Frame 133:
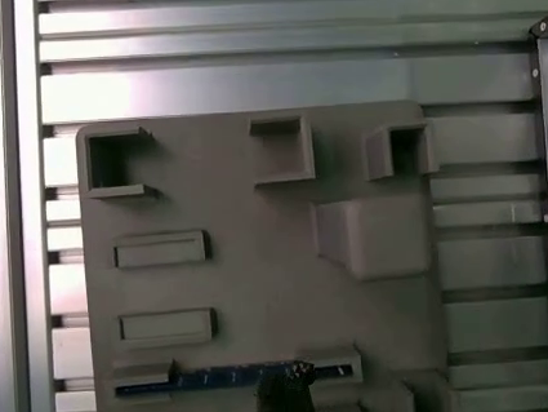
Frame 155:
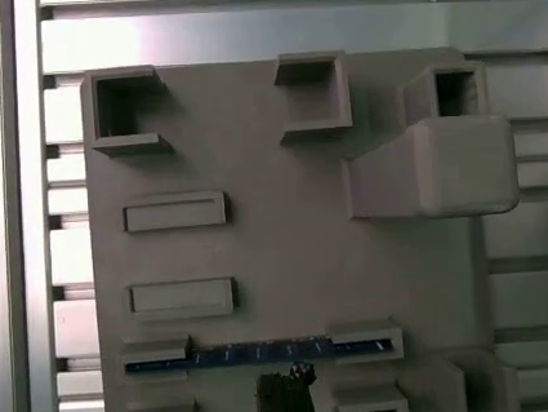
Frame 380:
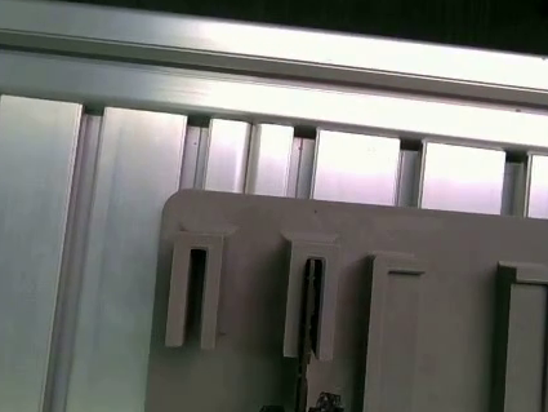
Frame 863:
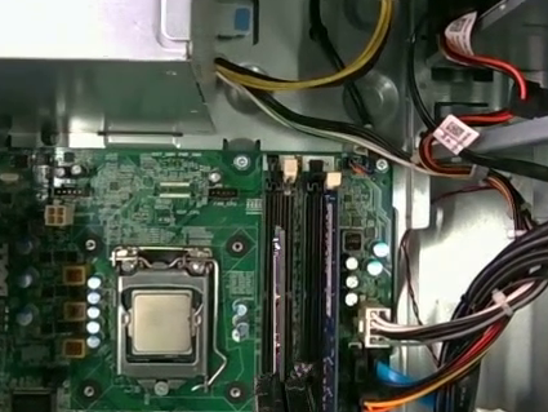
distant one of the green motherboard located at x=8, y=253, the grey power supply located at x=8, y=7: the green motherboard
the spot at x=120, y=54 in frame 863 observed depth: 12.0 centimetres
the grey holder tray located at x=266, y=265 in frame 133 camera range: 31.5 centimetres
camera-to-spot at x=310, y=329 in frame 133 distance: 31.7 centimetres
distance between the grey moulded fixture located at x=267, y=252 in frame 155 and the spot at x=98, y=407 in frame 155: 12.7 centimetres
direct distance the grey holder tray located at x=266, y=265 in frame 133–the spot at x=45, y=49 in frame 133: 19.5 centimetres
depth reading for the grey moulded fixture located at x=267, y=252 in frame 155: 28.1 centimetres
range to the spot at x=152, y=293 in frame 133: 31.0 centimetres
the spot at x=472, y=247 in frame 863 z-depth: 29.1 centimetres
